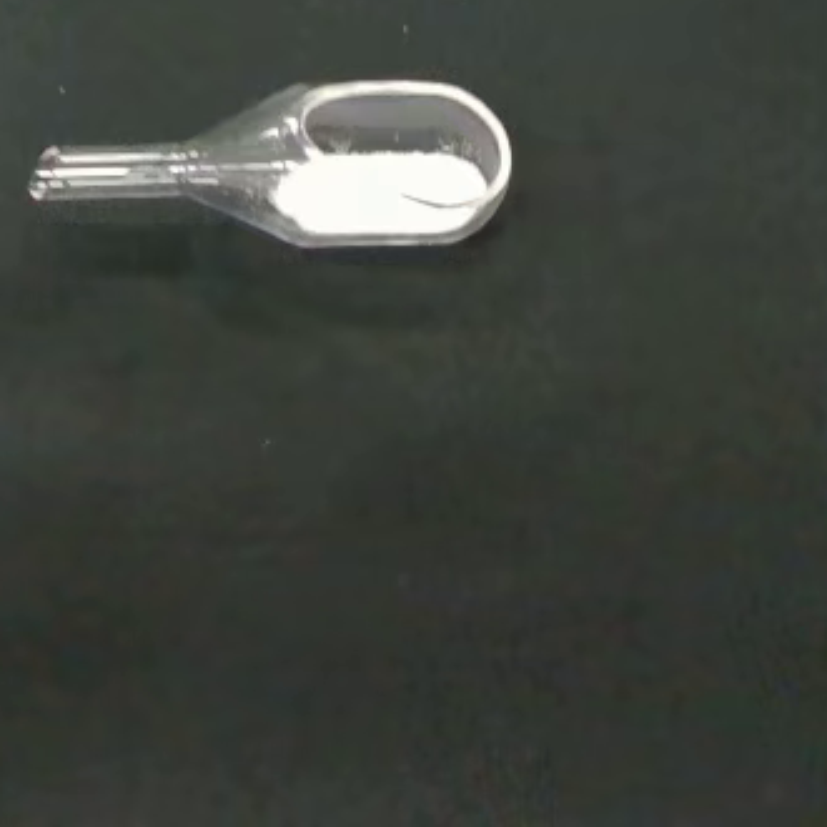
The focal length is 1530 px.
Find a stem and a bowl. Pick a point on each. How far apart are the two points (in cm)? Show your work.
Stem: pixel (111, 174), depth ≈ 34.0 cm
Bowl: pixel (399, 156), depth ≈ 33.7 cm
Gap in the image plane ≈ 6.4 cm
Depth gap = 34.0 − 33.7 = 0.3 cm
Total distance = √(gap in the image plane² + depth gap²) = √(6.4² + 0.3²) = 6.4 cm
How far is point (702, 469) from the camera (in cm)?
30.5
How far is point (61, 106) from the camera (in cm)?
36.6
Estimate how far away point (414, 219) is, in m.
0.334
